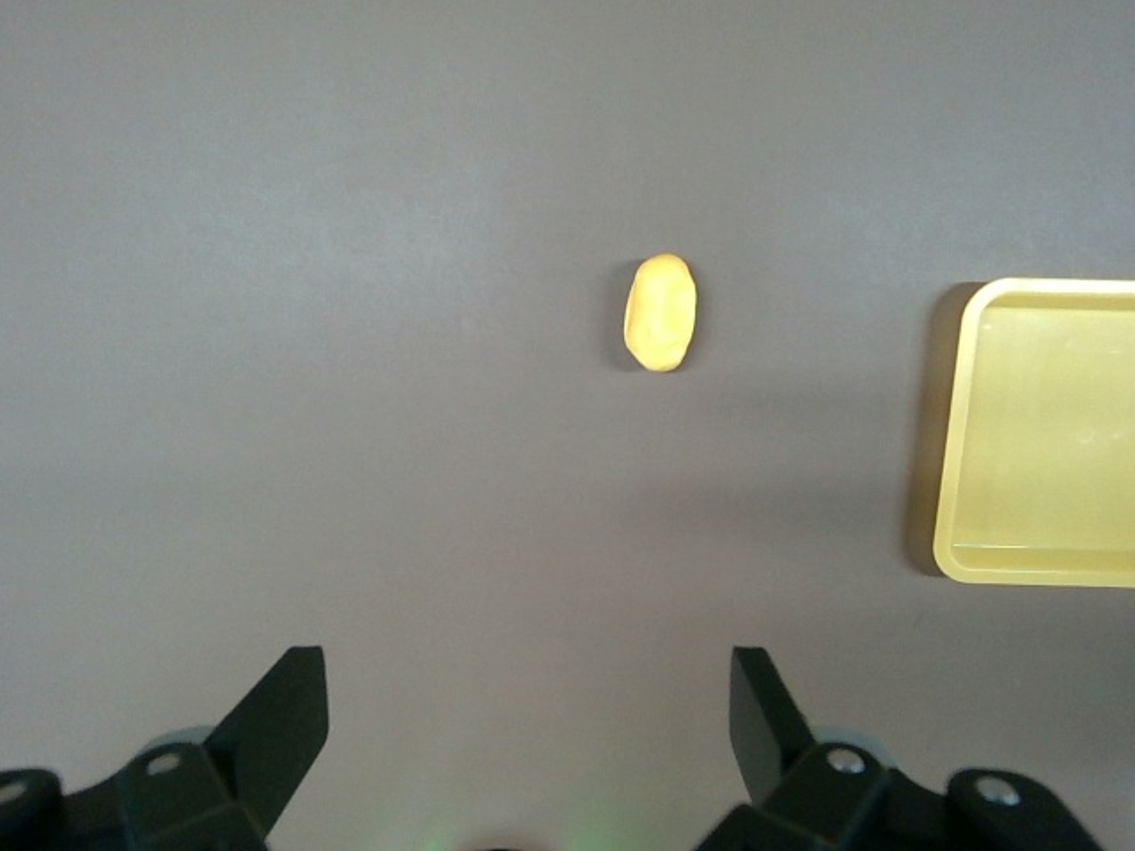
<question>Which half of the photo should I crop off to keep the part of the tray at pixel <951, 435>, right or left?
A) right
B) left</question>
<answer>B</answer>
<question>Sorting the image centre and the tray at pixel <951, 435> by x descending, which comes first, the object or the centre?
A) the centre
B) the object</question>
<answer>B</answer>
